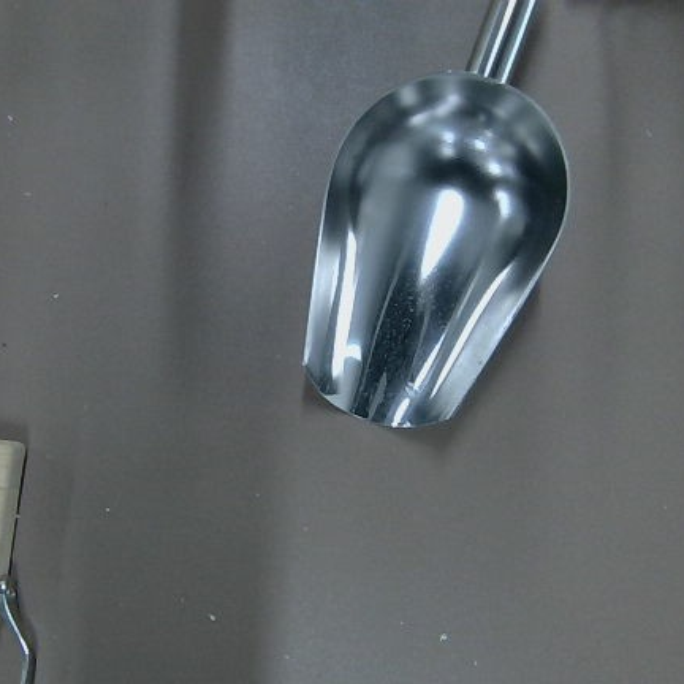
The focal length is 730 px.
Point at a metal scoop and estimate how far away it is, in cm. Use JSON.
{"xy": [444, 209], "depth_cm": 30.4}
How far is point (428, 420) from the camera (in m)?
0.324
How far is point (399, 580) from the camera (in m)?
0.333
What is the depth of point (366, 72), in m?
0.351
